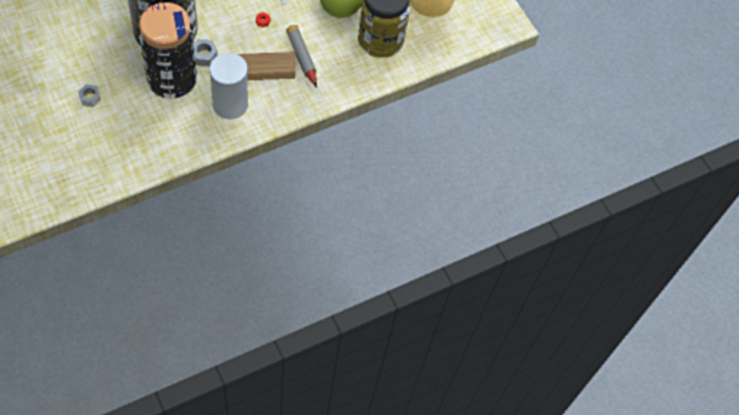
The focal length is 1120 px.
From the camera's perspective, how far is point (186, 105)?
1459 millimetres

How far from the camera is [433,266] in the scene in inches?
92.97

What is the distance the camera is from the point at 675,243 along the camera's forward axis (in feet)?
4.44

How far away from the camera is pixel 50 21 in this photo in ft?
4.93

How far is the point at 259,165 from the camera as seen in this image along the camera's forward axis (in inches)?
95.95

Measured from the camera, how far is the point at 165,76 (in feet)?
4.62

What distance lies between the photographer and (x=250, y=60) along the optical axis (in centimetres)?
147.8

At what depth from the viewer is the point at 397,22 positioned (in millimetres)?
1445
